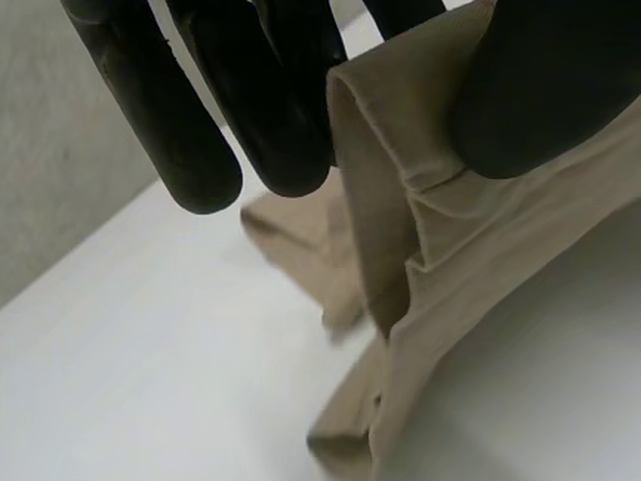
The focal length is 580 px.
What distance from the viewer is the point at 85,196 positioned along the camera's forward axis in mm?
783

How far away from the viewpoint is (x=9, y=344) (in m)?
0.684

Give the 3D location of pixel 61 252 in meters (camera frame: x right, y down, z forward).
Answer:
(-0.340, 0.014, 0.788)

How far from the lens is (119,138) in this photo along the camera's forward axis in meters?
0.780

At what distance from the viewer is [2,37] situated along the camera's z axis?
2.242 ft

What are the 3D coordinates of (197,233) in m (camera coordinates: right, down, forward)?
(-0.135, -0.009, 0.655)

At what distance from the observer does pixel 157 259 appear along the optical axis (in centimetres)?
65.8

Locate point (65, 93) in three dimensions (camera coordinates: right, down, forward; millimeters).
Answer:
(-318, -184, 734)

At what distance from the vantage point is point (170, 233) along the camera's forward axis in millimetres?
688

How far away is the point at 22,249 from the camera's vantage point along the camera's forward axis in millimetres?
768

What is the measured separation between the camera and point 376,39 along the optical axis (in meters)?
0.790

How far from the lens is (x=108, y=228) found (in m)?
0.784
